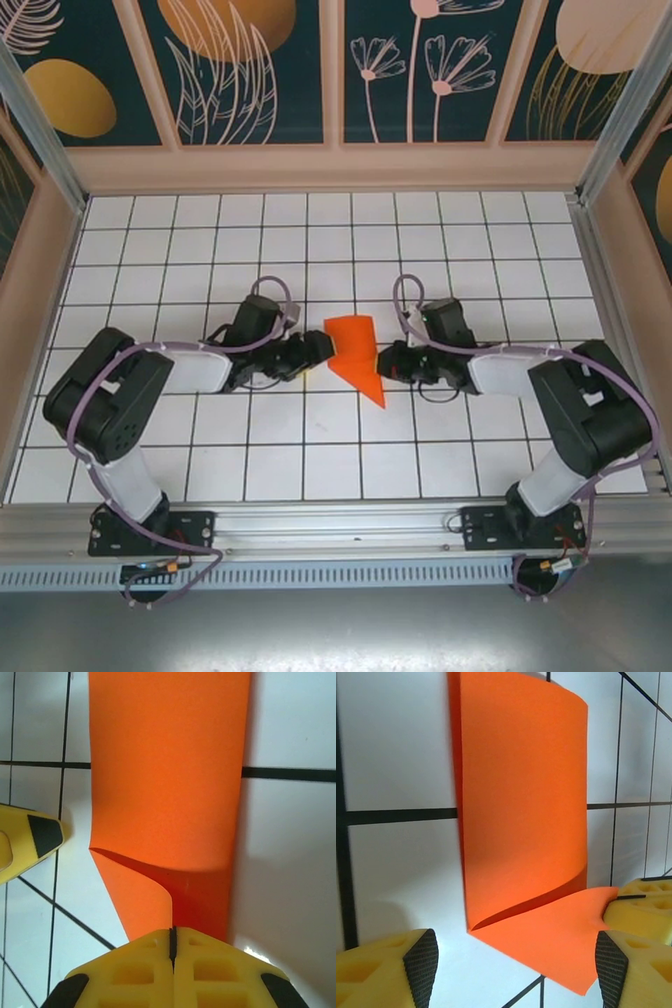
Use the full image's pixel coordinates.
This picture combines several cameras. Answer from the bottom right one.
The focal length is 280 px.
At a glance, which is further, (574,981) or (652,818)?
(652,818)

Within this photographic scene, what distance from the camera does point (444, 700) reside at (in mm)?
97

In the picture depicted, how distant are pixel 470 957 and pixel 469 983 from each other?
0.012 meters

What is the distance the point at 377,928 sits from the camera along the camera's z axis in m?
0.088

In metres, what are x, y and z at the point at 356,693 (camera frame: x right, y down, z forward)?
(-0.041, -0.040, 0.077)

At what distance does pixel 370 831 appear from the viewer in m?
0.083

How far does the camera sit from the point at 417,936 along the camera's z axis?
3.30 inches

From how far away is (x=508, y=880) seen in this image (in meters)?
0.129

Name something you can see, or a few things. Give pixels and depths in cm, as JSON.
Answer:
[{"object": "paper", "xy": [524, 812], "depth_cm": 13.2}]

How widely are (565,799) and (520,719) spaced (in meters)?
0.051

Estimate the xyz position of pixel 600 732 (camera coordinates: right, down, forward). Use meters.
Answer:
(0.066, -0.075, 0.188)

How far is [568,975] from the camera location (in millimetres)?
173

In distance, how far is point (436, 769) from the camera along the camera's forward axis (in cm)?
9.8

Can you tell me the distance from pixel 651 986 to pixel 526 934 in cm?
9.0

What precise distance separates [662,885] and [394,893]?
0.164 m

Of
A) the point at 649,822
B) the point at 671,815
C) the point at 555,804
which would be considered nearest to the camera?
the point at 555,804

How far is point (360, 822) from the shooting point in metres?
0.081
